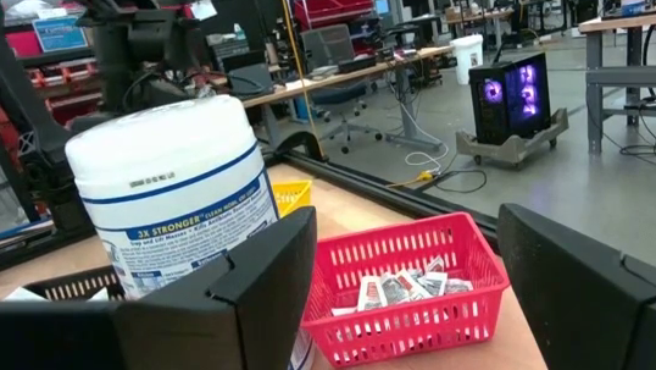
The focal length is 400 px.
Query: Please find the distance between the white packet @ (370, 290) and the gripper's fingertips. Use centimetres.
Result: 24.9 cm
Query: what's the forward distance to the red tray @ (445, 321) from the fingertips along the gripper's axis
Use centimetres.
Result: 12.5 cm
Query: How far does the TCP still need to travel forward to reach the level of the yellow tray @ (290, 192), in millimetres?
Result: 386 mm
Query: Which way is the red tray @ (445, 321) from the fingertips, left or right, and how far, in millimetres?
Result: 46 mm to the right
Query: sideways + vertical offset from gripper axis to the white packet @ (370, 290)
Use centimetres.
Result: 0.8 cm to the left; 17.3 cm down
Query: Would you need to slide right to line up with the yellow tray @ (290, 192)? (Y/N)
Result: N
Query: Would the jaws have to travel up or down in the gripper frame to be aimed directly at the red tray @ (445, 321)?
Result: down
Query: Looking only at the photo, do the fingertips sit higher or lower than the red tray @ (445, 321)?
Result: higher
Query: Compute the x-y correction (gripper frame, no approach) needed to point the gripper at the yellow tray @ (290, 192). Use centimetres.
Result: 11.4 cm to the left; 18.3 cm down
